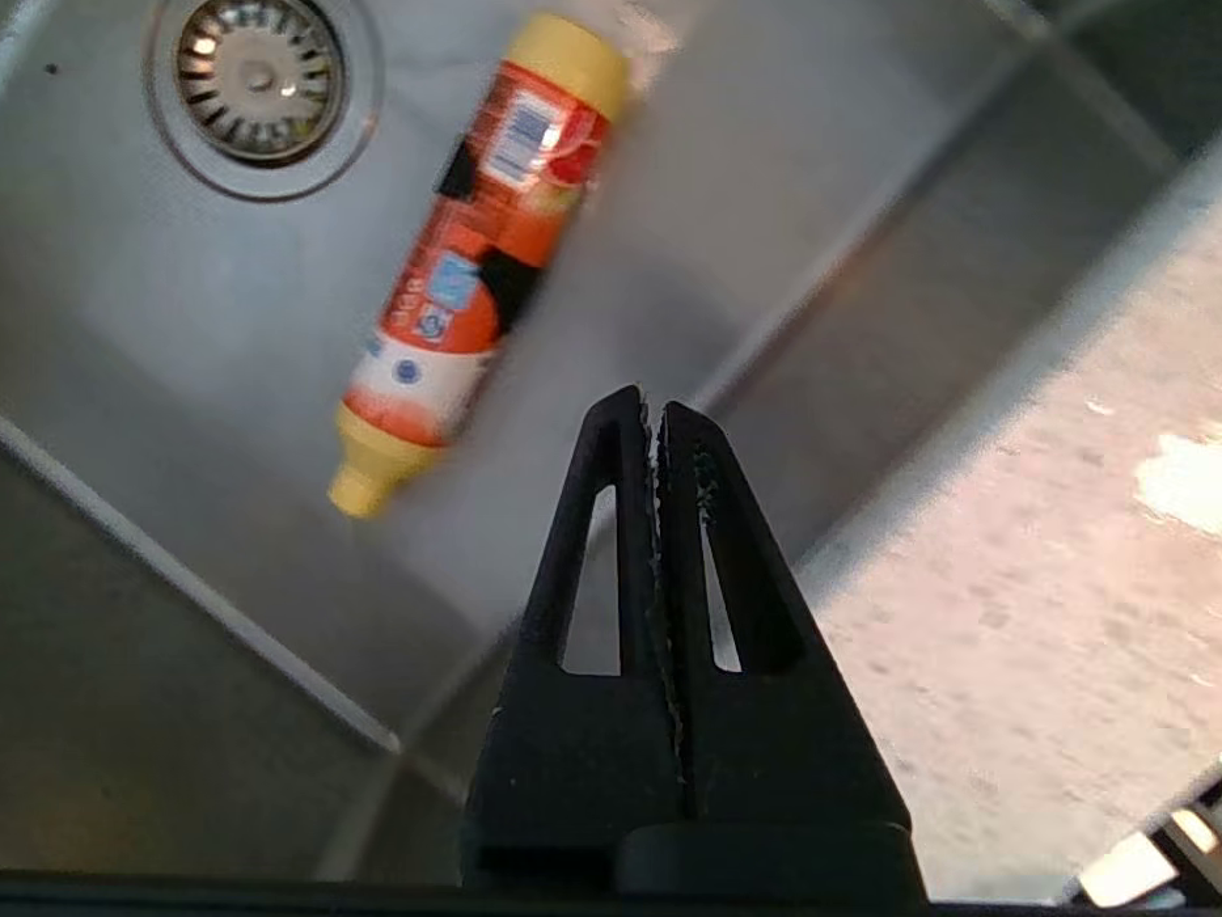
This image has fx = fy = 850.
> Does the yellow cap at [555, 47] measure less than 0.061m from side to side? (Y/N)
Y.
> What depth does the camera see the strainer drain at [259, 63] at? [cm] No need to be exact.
39cm.
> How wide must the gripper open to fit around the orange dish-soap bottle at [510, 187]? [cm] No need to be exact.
5cm.
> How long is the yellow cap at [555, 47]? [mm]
49mm.
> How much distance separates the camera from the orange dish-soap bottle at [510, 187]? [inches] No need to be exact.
14in.
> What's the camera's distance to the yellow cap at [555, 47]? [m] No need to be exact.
0.34m.
